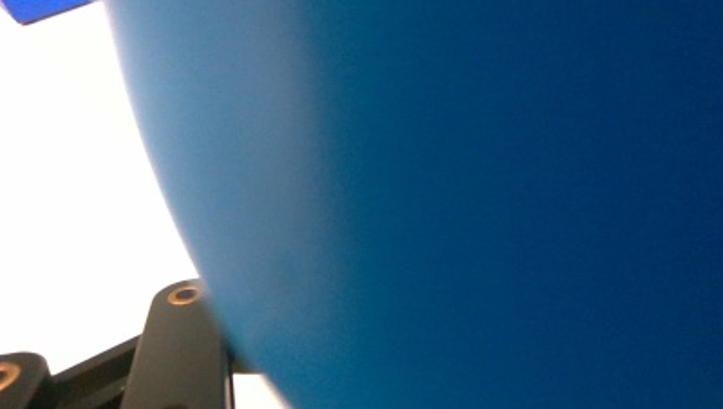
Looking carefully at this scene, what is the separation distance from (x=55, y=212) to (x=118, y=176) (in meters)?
0.034

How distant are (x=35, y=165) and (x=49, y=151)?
12 millimetres

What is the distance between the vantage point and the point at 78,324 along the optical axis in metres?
0.162

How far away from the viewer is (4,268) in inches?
7.01

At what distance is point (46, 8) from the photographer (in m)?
0.311

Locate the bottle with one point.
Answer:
[481, 192]

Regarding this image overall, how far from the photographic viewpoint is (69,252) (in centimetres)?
18.3

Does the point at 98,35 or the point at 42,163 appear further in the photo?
the point at 98,35

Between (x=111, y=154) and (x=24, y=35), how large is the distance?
174 millimetres

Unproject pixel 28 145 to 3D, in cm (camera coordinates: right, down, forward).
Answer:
(-19.6, -3.4, 22.7)

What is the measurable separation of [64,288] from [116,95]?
0.462ft

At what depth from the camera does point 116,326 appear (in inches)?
6.37

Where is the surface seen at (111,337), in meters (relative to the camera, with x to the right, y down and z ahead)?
(-0.102, 0.054, 0.159)

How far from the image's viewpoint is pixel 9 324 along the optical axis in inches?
6.38

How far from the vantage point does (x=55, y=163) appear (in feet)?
0.715

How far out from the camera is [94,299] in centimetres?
16.9

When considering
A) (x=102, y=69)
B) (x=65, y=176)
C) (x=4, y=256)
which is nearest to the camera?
(x=4, y=256)

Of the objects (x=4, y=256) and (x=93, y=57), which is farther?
(x=93, y=57)
